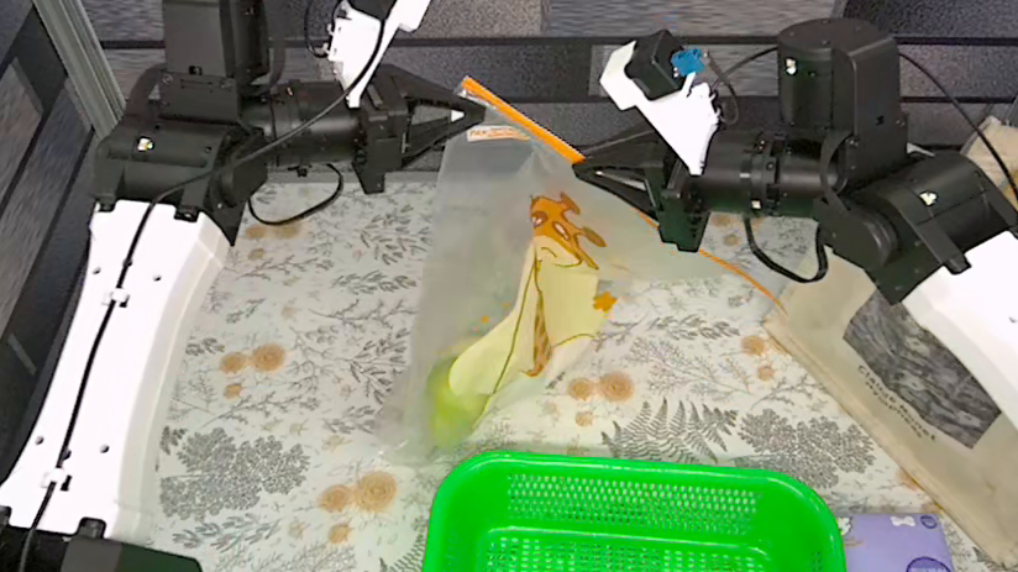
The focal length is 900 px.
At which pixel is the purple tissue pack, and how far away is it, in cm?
(904, 566), 82.8 cm
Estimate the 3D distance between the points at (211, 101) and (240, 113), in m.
0.02
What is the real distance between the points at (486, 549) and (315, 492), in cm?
19.3
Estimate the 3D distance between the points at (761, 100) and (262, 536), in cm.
80.9
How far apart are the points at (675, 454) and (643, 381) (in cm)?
9.7
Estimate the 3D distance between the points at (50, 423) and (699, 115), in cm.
41.2
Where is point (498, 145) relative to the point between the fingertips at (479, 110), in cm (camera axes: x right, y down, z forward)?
1.3, 2.4, 1.5
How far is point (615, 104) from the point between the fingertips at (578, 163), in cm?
10.1
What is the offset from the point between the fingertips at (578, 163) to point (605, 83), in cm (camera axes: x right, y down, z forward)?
1.1, -4.1, -10.1
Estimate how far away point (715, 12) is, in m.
1.08
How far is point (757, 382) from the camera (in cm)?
103.4
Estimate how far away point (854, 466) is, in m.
0.97
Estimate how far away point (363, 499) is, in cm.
94.2
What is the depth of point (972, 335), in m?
0.49
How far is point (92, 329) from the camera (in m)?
0.47
